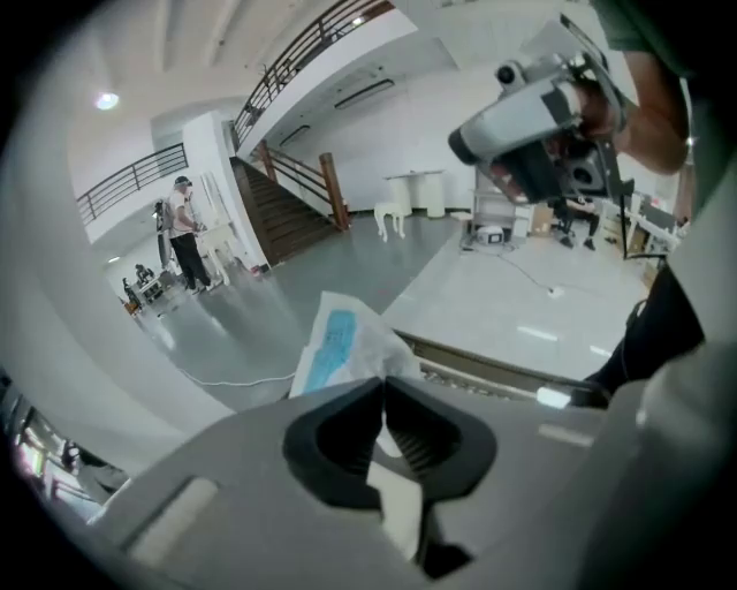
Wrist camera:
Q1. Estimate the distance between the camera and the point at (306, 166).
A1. It's about 2.63 metres away.

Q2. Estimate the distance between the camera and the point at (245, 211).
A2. It's about 1.62 metres away.

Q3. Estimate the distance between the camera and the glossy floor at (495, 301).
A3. It's about 1.35 metres away.

